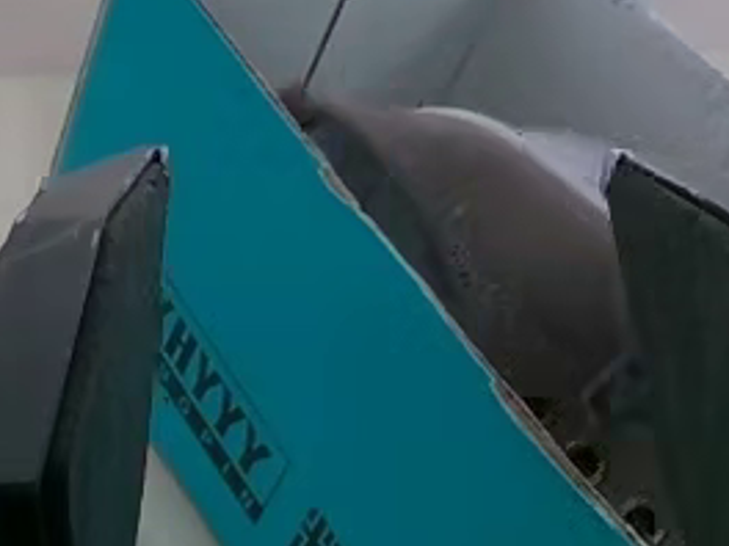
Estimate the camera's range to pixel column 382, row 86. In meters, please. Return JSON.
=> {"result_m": 0.295}
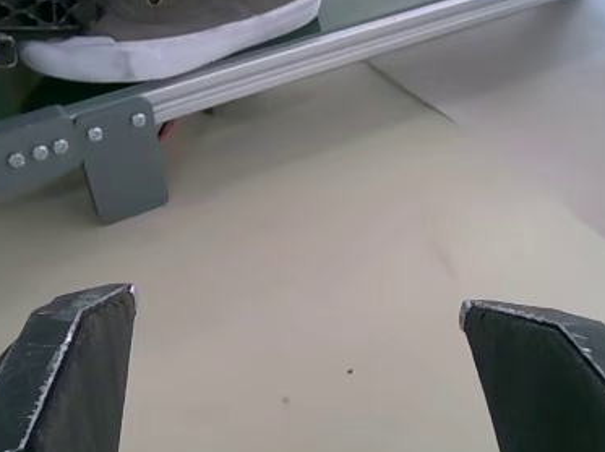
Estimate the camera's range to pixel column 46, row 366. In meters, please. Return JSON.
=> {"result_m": 0.065}
